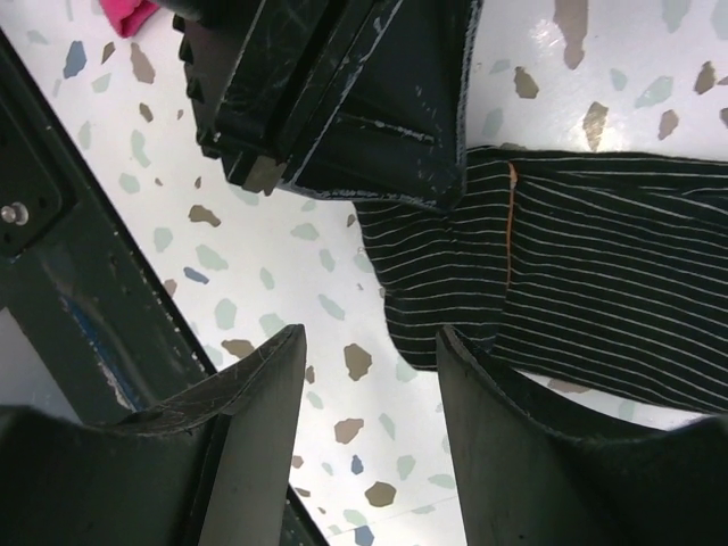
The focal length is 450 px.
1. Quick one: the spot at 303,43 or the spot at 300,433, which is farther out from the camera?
the spot at 300,433
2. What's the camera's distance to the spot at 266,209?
22.0 cm
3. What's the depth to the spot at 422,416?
22.2 cm
